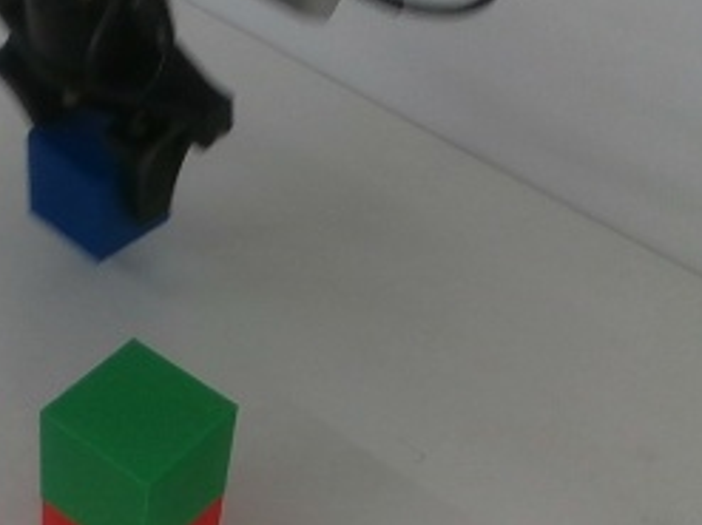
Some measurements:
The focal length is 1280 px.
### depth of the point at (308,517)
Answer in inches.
21.5 inches

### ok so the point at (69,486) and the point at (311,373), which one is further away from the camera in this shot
the point at (311,373)

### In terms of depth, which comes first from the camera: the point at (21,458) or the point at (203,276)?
the point at (21,458)

